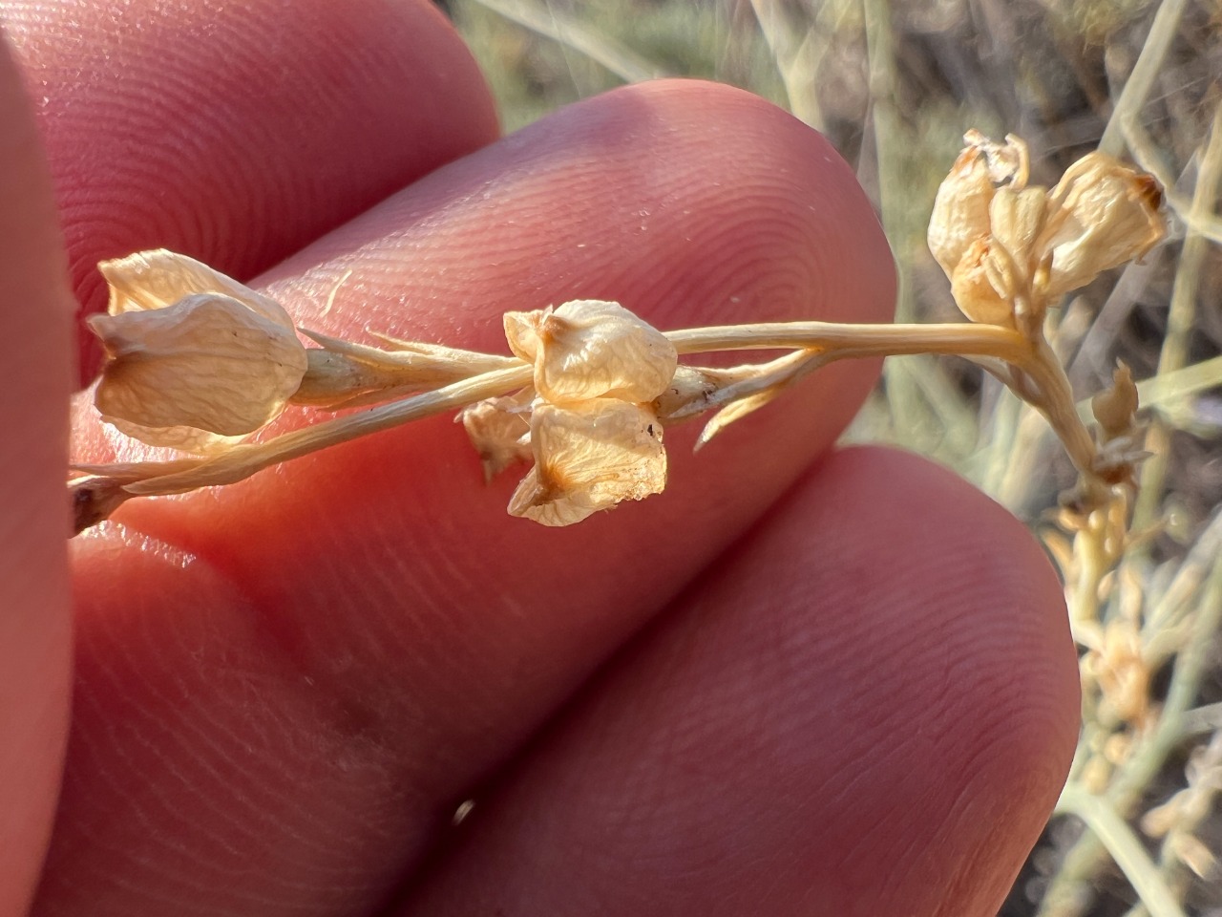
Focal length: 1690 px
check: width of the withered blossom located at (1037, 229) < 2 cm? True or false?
True
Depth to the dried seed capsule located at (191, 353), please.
7.1 cm
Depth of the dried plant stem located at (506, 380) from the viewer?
7.5 cm
